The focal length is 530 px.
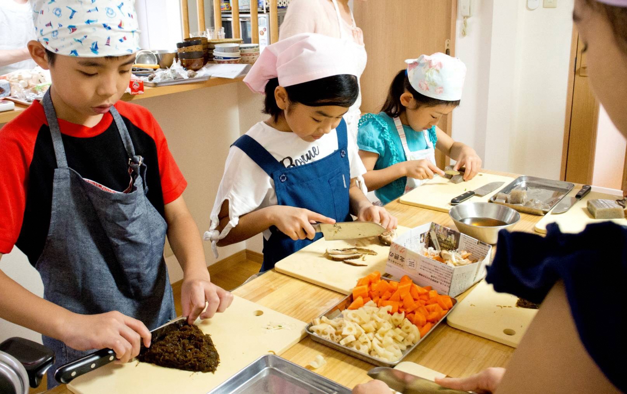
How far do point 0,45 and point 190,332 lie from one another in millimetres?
2881

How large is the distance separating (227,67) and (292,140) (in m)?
1.19

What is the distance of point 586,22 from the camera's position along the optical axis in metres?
0.42

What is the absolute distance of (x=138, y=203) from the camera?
1219mm

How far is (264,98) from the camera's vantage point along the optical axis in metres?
1.65

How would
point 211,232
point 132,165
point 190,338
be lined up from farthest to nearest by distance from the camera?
1. point 211,232
2. point 132,165
3. point 190,338

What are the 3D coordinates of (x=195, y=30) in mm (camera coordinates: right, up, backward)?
(-1221, 1719, -5496)

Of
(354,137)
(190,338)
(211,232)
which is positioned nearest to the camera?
(190,338)

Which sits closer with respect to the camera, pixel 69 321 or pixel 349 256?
pixel 69 321

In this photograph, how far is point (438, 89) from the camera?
1979 mm

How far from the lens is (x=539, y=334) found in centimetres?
46

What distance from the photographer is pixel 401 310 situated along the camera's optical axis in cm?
104

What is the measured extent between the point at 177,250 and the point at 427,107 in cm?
118

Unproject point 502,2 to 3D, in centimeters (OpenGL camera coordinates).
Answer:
(118, 122, -334)

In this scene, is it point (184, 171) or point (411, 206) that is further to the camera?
point (184, 171)

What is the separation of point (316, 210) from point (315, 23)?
1141mm

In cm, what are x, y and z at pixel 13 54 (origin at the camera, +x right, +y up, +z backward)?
(-160, 76, -284)

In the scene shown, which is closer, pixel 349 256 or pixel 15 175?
pixel 15 175

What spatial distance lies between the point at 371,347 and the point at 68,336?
549mm

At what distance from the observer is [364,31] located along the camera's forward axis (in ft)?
12.9

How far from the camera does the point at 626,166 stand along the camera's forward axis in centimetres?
322

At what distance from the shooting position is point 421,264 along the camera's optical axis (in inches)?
44.9

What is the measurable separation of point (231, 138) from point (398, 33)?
148cm
